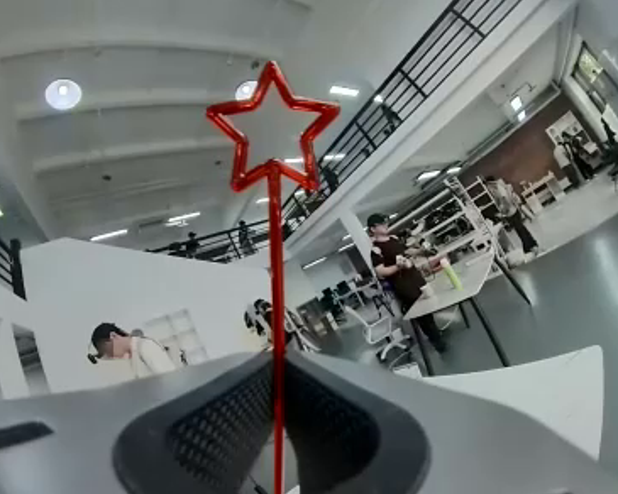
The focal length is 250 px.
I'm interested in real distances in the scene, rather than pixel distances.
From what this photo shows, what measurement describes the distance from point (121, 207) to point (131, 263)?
3902mm

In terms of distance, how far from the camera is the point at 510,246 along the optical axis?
4353 mm

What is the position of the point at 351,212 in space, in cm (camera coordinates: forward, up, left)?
(536.2, 72.9, -89.9)

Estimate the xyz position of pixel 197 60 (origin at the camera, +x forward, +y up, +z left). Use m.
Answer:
(4.088, 3.745, 2.186)

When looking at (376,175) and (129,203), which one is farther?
(129,203)

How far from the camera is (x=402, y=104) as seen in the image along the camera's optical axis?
4.015 metres

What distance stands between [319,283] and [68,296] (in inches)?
255.06

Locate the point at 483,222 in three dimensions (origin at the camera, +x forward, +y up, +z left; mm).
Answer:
(3781, 366, -2845)

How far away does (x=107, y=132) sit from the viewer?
4.215m

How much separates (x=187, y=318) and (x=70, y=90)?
386.8 centimetres

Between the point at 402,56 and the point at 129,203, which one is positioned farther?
the point at 129,203

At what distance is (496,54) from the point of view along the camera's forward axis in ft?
8.178

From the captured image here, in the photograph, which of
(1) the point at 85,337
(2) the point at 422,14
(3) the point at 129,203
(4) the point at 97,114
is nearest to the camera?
(1) the point at 85,337

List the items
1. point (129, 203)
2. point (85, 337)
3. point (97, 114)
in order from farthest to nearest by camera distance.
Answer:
point (129, 203) → point (97, 114) → point (85, 337)

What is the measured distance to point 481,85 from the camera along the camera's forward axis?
280.4 centimetres

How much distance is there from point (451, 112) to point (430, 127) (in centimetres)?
38.9

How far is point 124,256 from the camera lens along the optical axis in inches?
138.67

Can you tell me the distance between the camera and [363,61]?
4.260 m

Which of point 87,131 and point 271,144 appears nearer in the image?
point 87,131

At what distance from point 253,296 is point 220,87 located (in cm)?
460.9

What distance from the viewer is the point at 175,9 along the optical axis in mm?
2963

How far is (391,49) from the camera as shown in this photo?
3.740 m

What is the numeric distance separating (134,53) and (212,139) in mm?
2929
